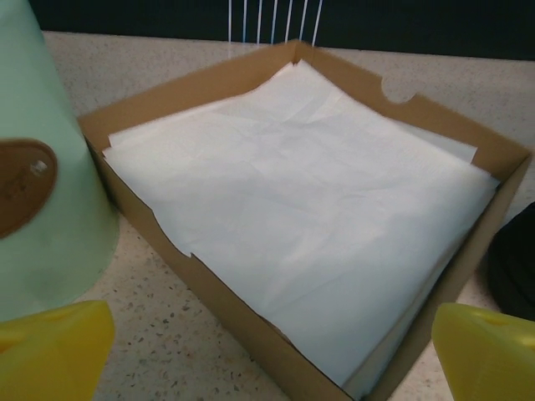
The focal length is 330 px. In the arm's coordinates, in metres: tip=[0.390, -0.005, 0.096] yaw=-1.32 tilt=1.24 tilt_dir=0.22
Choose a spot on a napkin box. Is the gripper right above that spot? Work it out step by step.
Napkin box: at (500, 156)
Where the gripper would land: (252, 395)
Gap right in the image ≈ 0.166 m
Gap up in the image ≈ 0.144 m
Image right, in the arm's axes = (cos(yaw), sin(yaw)) = (cos(-1.32), sin(-1.32)) = (0.248, -0.969)
Image up, in the arm's axes = (-sin(yaw), cos(yaw)) = (0.969, 0.248)
Move = gap right · image right + gap up · image up = 0.166 · (0.248, -0.969) + 0.144 · (0.969, 0.248) = (0.181, -0.125) m
Target = tip + move = (0.390, -0.005) + (0.181, -0.125) = (0.571, -0.130) m
Length of the move = √(0.181² + (-0.125)²) = 0.220 m
Lined up (within 0.02 m)? 0.220 ≥ 0.02, so no
